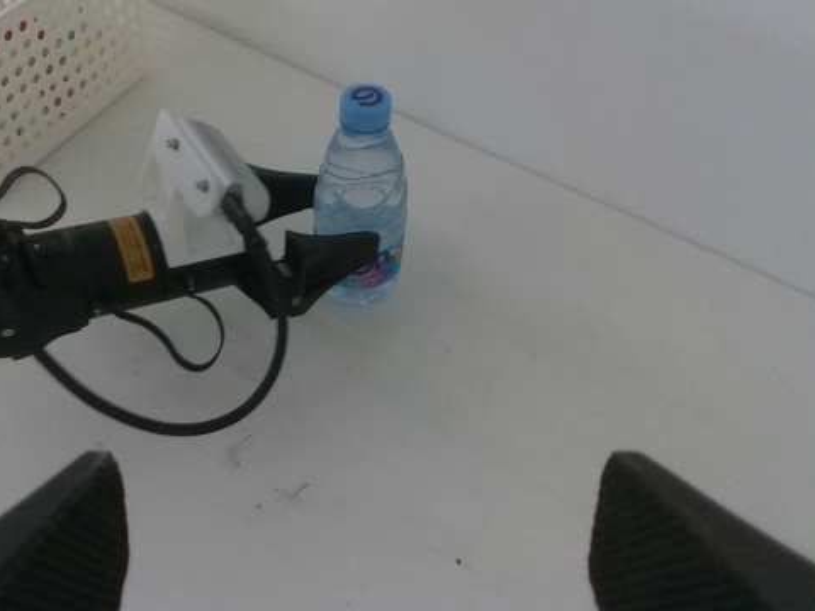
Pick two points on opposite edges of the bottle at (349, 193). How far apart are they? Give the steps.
Real size ≈ 6.0 cm
Edges: (314, 193), (406, 193)
Size in the image = 406 - 314 = 92 px
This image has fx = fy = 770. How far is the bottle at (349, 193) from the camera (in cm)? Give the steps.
Depth = focal length × real size / size in the image = 770 × 6.0 / 92 = 50.2 cm
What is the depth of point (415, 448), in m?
0.491
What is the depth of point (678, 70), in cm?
53.8
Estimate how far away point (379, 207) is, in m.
0.488
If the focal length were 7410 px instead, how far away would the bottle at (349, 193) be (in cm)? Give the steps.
Depth = focal length × real size / size in the image = 7410 × 6.0 / 92 = 483.3 cm
